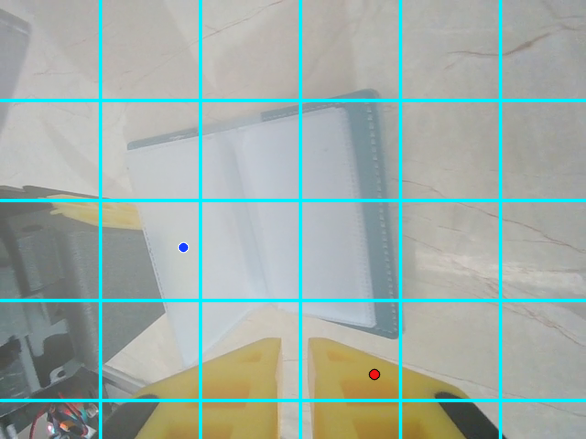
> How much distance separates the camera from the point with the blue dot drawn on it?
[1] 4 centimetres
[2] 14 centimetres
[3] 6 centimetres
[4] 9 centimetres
2
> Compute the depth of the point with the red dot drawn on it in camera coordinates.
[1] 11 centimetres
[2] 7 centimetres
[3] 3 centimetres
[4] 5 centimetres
2
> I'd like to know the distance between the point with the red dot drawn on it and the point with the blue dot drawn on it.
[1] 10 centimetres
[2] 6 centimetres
1
